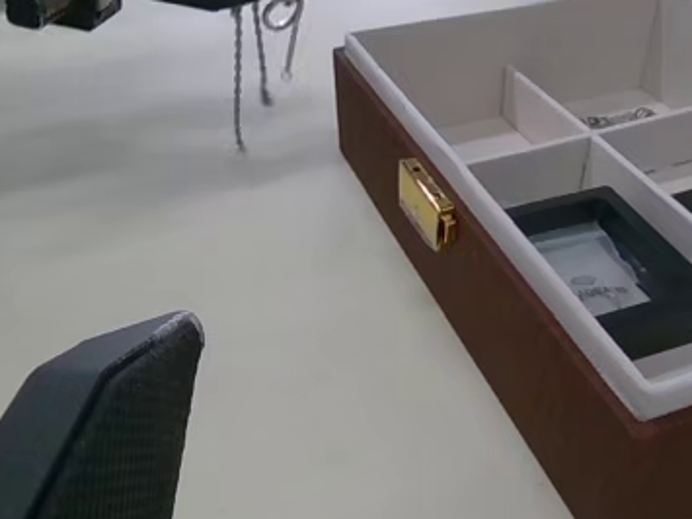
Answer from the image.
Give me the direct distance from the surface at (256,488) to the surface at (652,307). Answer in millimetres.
Roughly 132 millimetres
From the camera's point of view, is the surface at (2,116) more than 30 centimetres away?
Yes
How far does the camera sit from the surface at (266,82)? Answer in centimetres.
Roughly 42 centimetres
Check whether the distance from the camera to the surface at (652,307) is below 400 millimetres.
Yes
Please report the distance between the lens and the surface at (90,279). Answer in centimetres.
Roughly 29 centimetres
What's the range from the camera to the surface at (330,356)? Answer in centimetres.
Roughly 25 centimetres
